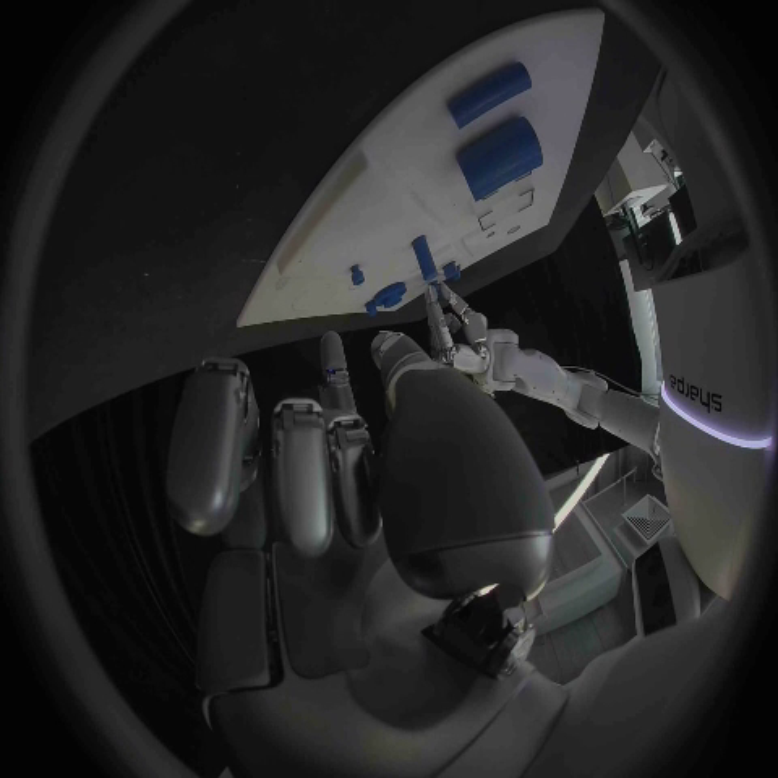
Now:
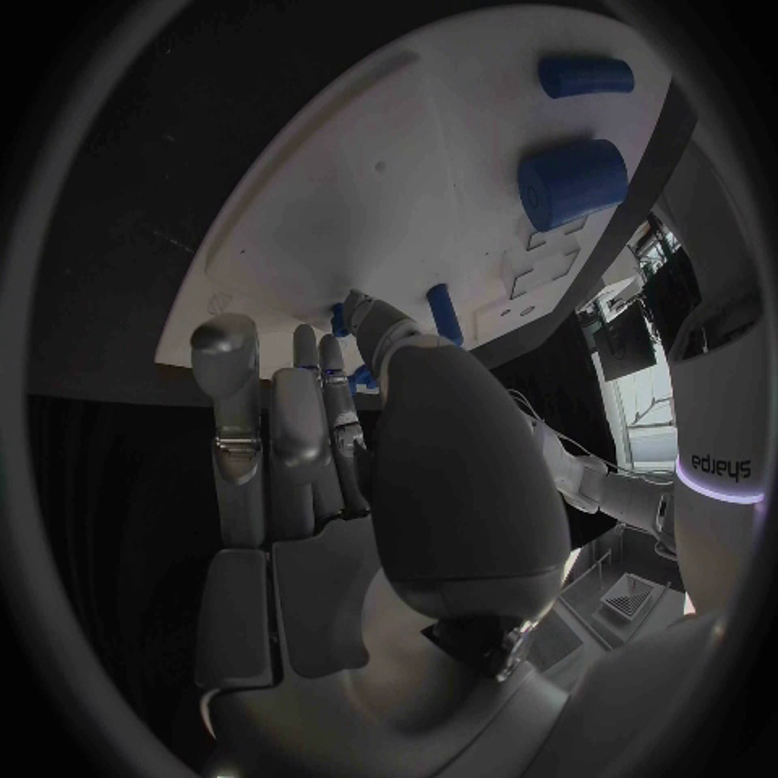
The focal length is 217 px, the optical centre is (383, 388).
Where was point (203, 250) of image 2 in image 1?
[272, 260]
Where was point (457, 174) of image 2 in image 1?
[411, 179]
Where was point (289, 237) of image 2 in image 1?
[322, 247]
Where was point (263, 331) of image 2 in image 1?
[308, 288]
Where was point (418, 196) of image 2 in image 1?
[387, 207]
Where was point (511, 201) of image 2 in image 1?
[459, 175]
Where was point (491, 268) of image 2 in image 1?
[462, 211]
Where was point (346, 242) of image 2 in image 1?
[352, 239]
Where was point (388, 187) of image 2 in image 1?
[369, 212]
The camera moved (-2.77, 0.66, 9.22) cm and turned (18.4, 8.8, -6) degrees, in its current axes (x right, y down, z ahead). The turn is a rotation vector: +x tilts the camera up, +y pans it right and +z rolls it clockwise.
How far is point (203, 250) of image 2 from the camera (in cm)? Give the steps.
Same point in image 1: (272, 260)
Lens distortion: too large to triangulate
Depth by eye: about 7.6 cm
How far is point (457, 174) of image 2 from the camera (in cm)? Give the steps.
Same point in image 1: (411, 179)
Lens distortion: too large to triangulate
Depth by eye: about 8.3 cm
